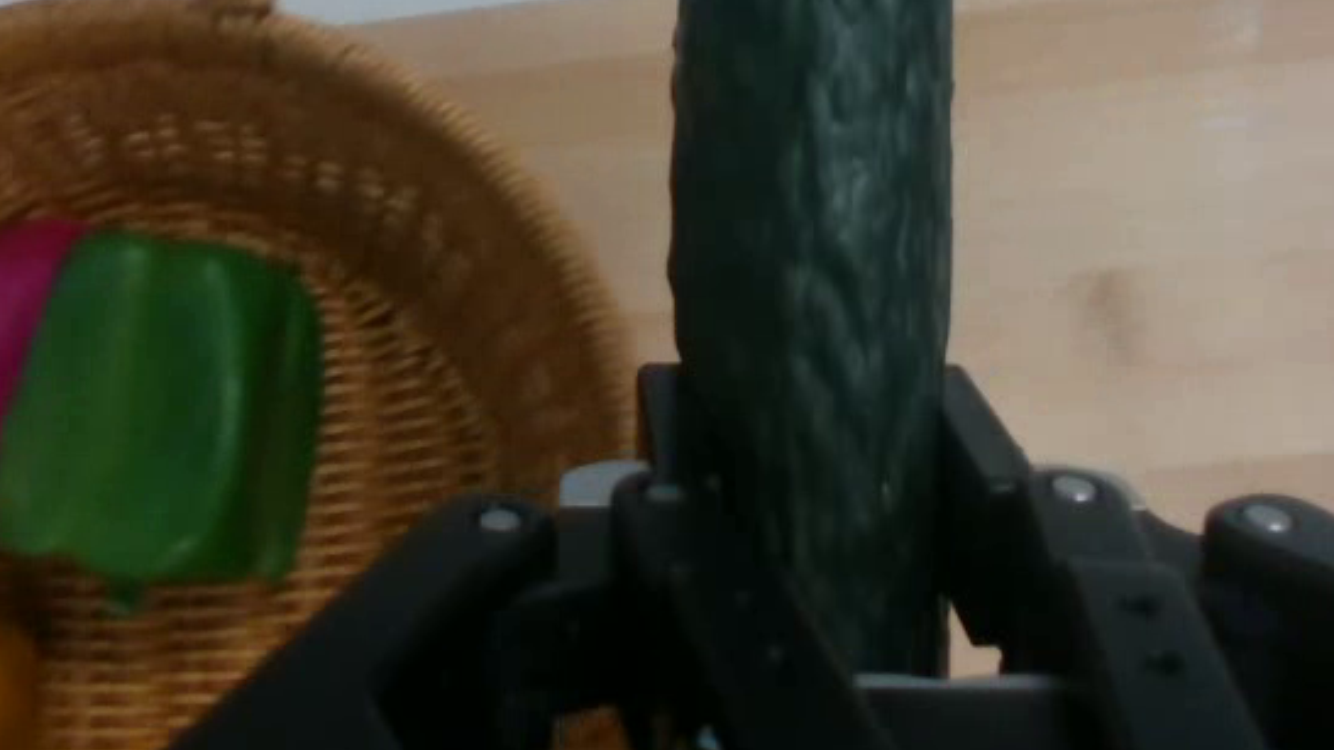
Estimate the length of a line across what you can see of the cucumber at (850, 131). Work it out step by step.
True span ~ 3.0 cm
Edge pixels: (676, 126), (952, 134)
Span in the image = sqrt((952 - 676)**2 + (134 - 126)**2) = 276 px
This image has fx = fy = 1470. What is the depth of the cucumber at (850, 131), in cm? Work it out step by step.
Depth = focal length * true span / span in the image = 1470 * 3.0 / 276 = 16.0 cm
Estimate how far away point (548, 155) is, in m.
0.394
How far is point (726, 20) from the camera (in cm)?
15.6
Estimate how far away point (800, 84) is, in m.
0.151
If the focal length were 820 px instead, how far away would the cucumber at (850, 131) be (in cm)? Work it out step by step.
Depth = focal length * true span / span in the image = 820 * 3.0 / 276 = 8.9 cm
